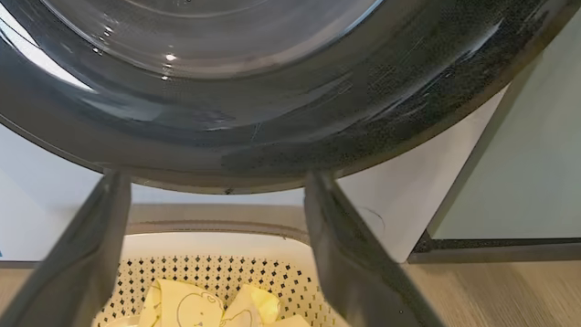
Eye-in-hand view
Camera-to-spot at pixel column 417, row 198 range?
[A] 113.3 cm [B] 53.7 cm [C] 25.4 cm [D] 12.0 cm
B
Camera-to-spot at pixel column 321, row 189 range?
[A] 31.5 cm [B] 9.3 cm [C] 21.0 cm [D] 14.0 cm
B
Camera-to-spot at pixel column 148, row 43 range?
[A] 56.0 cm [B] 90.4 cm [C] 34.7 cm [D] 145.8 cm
C
